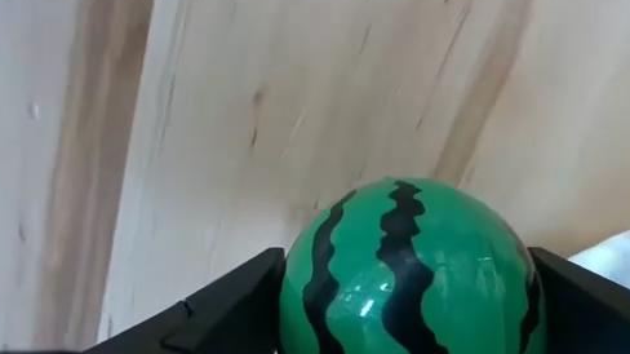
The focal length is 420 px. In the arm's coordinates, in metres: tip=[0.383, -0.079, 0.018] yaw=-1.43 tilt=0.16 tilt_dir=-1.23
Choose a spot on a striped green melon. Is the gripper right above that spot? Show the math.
Striped green melon: pixel (404, 300)
Spot straight below the gripper: (413, 270)
Offset right in the image ~ -0.009 m
Offset up in the image ~ 0.012 m, ignoring height (the point only appears below the landing spot because of the viewpoint)
Image right, in the arm's axes = (cos(yaw), sin(yaw)) = (cos(-1.43), sin(-1.43)) = (0.140, -0.990)
Image up, in the arm's axes = (-sin(yaw), cos(yaw)) = (0.990, 0.140)
Move = offset right * image right + offset up * image up = -0.009 * (0.140, -0.990) + 0.012 * (0.990, 0.140) = (0.011, 0.011) m
Goal = tip + move = (0.383, -0.079) + (0.011, 0.011) = (0.394, -0.068) m
Length of the move = sqrt(0.011**2 + 0.011**2) = 0.016 m
Lined up (within 0.02 m)? 0.016 < 0.02, so yes
